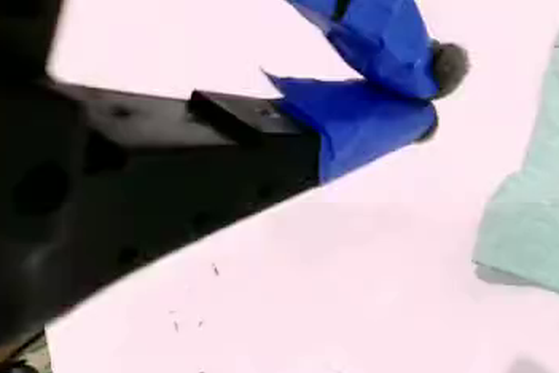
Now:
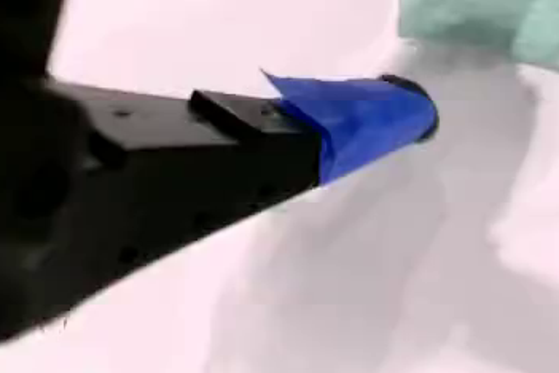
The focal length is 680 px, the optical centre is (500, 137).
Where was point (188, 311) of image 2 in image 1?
[295, 300]
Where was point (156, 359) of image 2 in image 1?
[260, 333]
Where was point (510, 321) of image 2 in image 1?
[534, 306]
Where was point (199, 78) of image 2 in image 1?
hidden
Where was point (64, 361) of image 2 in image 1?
[172, 336]
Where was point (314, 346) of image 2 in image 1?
[393, 323]
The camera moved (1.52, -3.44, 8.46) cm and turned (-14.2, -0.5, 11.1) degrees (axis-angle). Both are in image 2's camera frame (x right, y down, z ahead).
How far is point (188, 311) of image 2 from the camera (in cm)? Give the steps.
Match in image 1: (295, 300)
Lens distortion: too large to triangulate
Estimated depth ~ 17.9 cm
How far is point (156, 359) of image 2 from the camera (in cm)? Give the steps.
Match in image 1: (260, 333)
Lens distortion: too large to triangulate
Estimated depth ~ 18.4 cm
